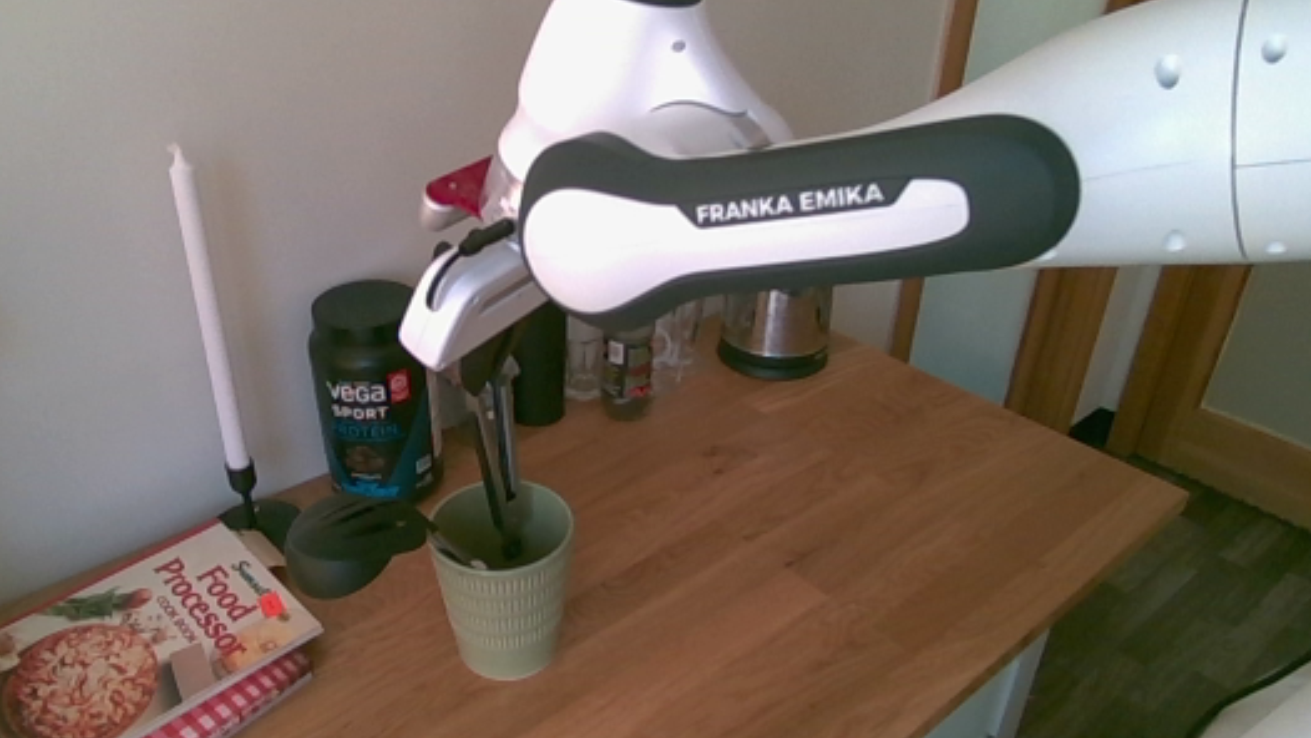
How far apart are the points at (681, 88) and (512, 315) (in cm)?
21.4
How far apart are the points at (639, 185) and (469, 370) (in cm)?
33.0
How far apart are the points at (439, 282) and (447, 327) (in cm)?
3.4
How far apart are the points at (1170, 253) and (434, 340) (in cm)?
39.9
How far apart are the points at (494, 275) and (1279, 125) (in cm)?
39.8
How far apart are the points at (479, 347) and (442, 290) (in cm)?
13.2
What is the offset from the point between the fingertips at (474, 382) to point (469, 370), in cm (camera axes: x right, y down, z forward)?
-0.2, -1.0, -2.2
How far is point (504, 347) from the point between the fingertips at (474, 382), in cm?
5.4
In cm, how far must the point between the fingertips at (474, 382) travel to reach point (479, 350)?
5.6
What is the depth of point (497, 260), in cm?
62.6
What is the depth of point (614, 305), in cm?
49.0
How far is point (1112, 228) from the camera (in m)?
0.393
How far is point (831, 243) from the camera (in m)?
0.426
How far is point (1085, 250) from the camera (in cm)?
40.5
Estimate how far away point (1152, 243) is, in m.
0.398
